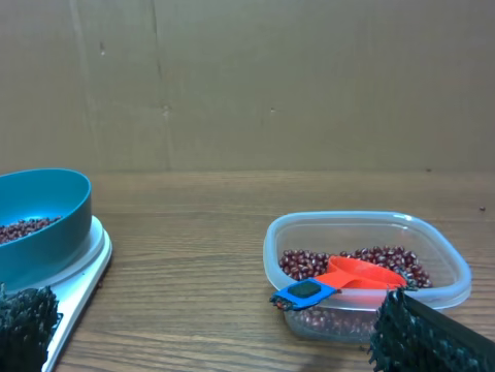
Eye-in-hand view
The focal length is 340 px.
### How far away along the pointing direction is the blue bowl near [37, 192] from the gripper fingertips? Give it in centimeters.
Approx. 29.6 centimeters

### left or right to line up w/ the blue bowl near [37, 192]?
Left

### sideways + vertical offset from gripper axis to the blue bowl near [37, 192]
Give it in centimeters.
Left 22.5 centimeters / down 10.8 centimeters

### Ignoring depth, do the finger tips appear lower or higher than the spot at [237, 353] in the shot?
Higher

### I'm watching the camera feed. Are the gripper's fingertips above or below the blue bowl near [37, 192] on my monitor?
Below

